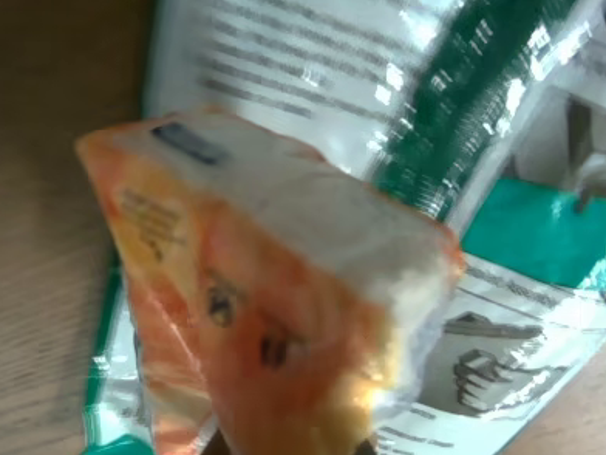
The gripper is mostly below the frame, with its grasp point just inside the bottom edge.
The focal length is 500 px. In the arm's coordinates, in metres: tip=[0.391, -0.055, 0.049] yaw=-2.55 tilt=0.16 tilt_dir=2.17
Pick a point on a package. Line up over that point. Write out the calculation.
Package: at (575, 180)
Going straight down, the gripper lands at: (282, 271)
Gap right in the image: about 0.060 m
Gap up in the image: about 0.038 m
Image right, in the arm's axes = (cos(yaw), sin(yaw)) = (cos(-2.55), sin(-2.55)) = (-0.830, -0.558)
Image up, in the arm's axes = (-sin(yaw), cos(yaw)) = (0.558, -0.830)
Move = gap right * image right + gap up * image up = 0.060 * (-0.830, -0.558) + 0.038 * (0.558, -0.830) = (-0.029, -0.065) m
Target = tip + move = (0.391, -0.055) + (-0.029, -0.065) = (0.362, -0.120) m
Length of the move = sqrt((-0.029)^2 + (-0.065)^2) = 0.071 m
Lined up before the move (within 0.02 m)? 0.071 >= 0.02, so no
